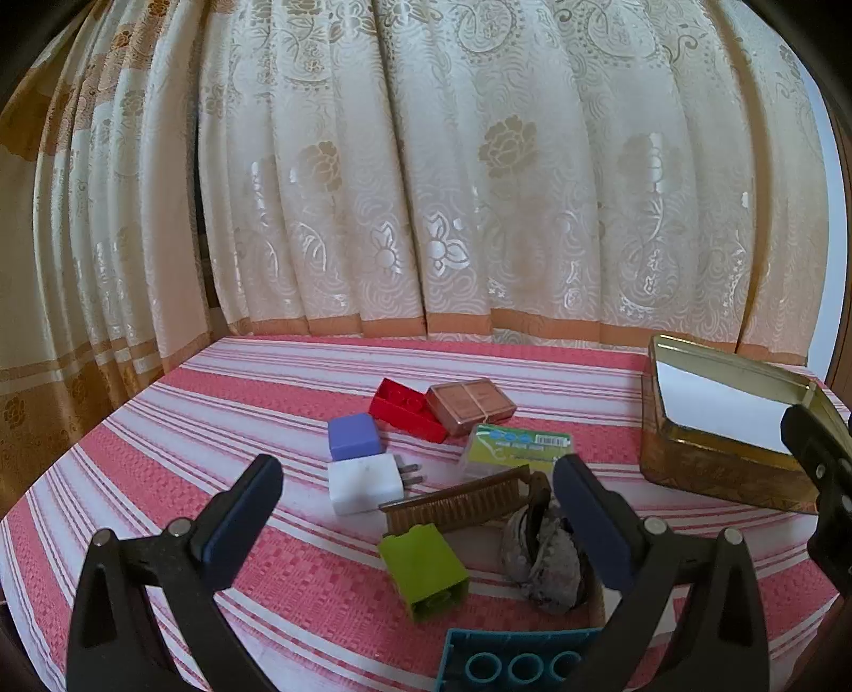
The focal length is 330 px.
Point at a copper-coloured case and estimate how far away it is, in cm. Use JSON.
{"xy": [472, 405], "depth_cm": 25.3}
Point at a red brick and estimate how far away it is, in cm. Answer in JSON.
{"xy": [408, 410], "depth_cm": 24.9}
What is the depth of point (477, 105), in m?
0.33
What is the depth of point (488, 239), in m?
0.41
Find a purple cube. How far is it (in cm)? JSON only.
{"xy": [353, 435], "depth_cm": 24.1}
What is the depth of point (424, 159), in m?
0.33
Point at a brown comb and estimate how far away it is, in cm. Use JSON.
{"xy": [458, 503], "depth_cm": 17.5}
